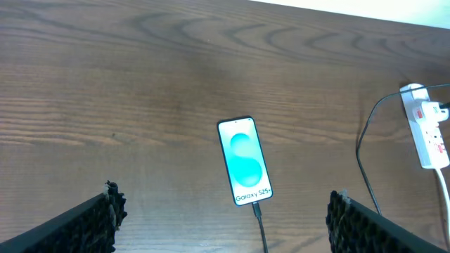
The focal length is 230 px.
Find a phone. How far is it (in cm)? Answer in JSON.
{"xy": [249, 178], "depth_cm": 41.8}
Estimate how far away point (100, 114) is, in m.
0.402
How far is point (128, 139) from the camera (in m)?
0.401
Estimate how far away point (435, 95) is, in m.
0.598
